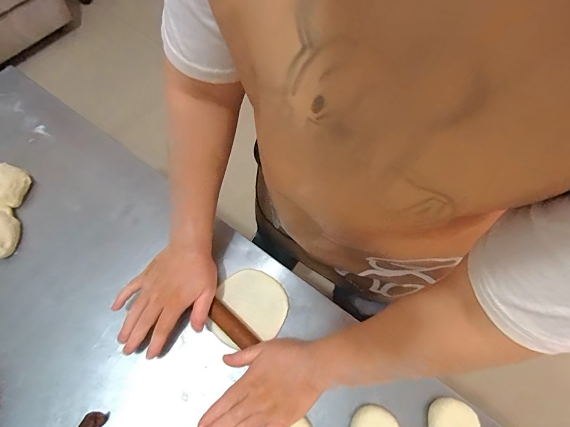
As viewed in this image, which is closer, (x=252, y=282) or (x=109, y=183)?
(x=252, y=282)

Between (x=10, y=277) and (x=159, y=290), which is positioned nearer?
(x=159, y=290)

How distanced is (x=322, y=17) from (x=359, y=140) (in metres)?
0.077

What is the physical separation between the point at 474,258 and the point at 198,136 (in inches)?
12.06

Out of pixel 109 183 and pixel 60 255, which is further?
pixel 109 183

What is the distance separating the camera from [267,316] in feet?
1.621

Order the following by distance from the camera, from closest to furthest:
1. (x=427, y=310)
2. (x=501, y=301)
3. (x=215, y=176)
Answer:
(x=501, y=301) < (x=427, y=310) < (x=215, y=176)

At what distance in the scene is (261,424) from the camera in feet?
1.279

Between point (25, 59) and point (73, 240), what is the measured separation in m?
1.503

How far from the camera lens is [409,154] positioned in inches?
8.13

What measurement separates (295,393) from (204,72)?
37.5cm

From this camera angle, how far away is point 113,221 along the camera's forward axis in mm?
548

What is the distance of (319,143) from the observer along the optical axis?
0.246 meters

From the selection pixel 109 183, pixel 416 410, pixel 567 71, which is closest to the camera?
pixel 567 71

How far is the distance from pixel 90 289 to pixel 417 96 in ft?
1.713

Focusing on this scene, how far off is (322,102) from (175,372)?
42.0cm

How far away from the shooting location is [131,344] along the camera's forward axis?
1.455ft

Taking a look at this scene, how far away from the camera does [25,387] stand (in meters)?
0.441

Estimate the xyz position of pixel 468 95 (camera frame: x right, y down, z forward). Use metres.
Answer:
(0.092, -0.059, 0.169)

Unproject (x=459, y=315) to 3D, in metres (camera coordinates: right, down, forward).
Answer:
(0.145, 0.085, 0.276)

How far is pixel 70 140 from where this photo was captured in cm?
61.1

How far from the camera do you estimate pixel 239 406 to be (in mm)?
392

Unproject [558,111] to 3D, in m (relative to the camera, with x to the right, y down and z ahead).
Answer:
(0.125, -0.047, 0.155)
